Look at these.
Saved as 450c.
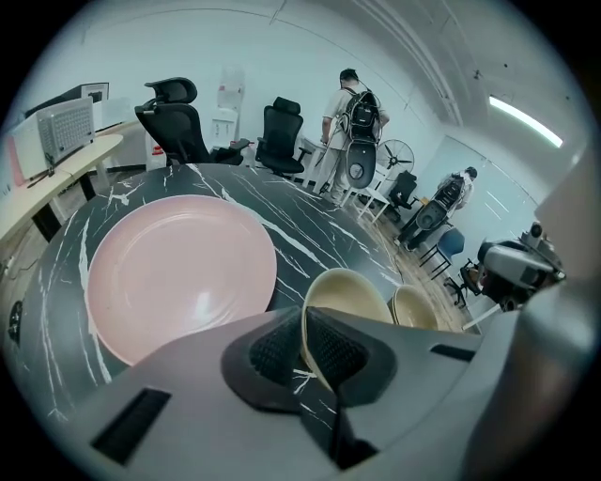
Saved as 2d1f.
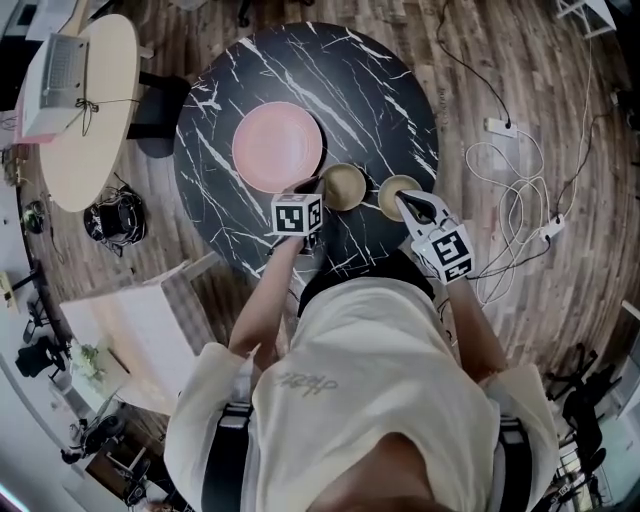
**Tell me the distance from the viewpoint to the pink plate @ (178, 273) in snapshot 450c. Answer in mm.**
Roughly 143 mm from the viewpoint.

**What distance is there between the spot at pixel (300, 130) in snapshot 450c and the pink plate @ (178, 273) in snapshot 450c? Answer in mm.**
Roughly 2119 mm.

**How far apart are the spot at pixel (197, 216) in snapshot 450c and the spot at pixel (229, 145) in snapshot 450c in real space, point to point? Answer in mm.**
My estimate is 1621 mm.

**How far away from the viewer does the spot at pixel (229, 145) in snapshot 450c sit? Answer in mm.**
That's 1308 mm.

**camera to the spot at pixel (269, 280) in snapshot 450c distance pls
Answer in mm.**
I'd say 158 mm.

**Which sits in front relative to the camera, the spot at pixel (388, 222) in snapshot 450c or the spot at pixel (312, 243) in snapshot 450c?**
It looks like the spot at pixel (312, 243) in snapshot 450c is nearer.

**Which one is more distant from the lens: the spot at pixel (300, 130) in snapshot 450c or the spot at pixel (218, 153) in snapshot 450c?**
It would be the spot at pixel (300, 130) in snapshot 450c.

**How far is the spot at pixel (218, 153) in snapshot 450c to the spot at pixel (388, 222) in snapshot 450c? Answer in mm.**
That's roughly 2934 mm.

